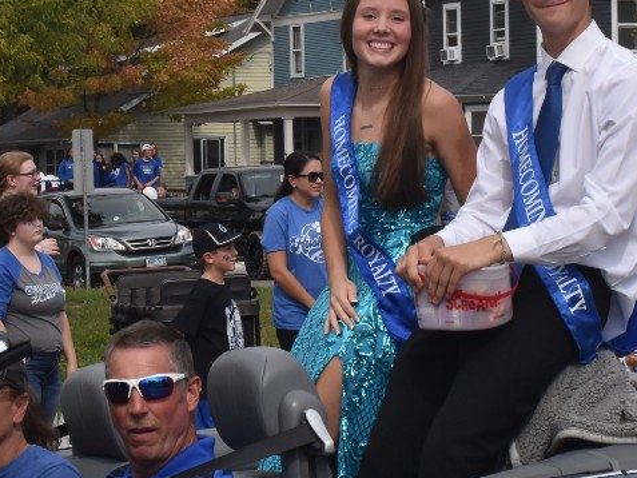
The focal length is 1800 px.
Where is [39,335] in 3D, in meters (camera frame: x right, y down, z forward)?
(-1.45, 0.50, 9.28)

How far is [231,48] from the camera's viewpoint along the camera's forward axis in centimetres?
5574

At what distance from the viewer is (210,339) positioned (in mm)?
9301

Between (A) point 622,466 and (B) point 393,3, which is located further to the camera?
(B) point 393,3

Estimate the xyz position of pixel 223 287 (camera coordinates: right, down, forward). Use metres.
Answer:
(-0.50, 0.26, 9.45)

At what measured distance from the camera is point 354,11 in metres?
4.90

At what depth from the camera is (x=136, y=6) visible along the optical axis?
159ft

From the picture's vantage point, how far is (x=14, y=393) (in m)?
4.19

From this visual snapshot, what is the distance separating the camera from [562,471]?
3.95 meters

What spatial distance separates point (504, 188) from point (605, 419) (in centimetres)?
62

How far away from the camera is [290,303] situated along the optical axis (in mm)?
9492

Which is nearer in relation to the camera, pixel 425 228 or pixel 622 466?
pixel 622 466

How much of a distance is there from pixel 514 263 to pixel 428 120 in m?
0.86

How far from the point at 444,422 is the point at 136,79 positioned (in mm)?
47433

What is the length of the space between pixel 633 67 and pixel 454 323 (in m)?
0.75

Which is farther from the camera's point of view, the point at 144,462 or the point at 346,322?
the point at 346,322

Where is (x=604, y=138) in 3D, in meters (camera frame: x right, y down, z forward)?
(0.65, -0.23, 4.13)

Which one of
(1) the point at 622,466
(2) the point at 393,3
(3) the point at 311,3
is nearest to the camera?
(1) the point at 622,466

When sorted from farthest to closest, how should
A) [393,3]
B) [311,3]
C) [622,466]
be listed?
[311,3]
[393,3]
[622,466]

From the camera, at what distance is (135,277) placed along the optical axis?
42.3ft

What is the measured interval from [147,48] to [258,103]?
4002mm

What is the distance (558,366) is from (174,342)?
89cm

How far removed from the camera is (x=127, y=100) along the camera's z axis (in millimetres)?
60169
